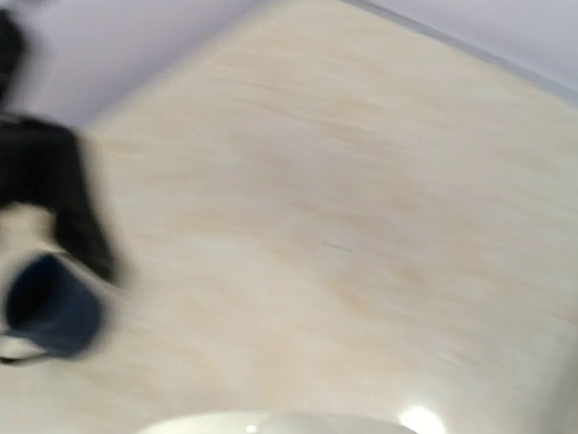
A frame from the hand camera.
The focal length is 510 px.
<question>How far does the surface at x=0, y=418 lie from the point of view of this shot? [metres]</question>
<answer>0.478 m.</answer>
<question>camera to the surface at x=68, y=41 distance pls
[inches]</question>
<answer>27.1 in.</answer>
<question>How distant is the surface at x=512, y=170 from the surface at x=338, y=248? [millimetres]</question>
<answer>191 mm.</answer>
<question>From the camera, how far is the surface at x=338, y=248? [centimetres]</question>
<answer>49.1 cm.</answer>
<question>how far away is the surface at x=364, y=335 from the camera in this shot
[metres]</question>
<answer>0.433 m.</answer>
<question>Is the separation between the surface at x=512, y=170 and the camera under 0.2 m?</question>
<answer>No.</answer>
